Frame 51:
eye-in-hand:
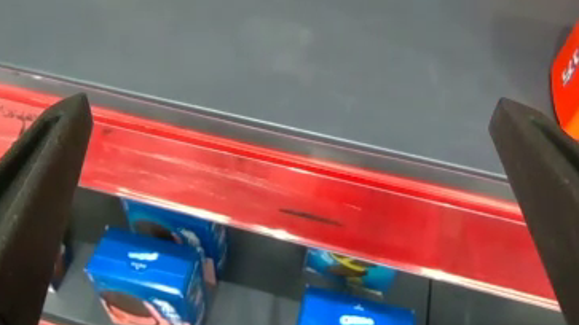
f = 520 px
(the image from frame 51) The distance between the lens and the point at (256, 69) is 19.9 centimetres.
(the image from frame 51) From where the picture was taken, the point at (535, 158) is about 10.8 centimetres away.
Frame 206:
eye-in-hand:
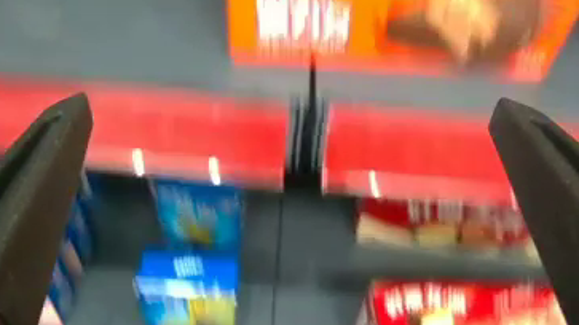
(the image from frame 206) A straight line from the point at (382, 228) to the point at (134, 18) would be 40.7 centimetres long.
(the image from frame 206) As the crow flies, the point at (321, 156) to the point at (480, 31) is 9.1 centimetres.
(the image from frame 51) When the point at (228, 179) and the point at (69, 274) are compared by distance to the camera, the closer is the point at (228, 179).
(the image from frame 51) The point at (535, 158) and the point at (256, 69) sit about 11.6 centimetres from each other.
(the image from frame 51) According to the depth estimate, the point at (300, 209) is 18.7 centimetres from the camera.
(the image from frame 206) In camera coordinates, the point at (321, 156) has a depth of 24.1 centimetres.
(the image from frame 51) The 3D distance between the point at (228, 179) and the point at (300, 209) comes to 2.7 centimetres.
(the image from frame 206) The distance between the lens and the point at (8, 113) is 23.0 centimetres.
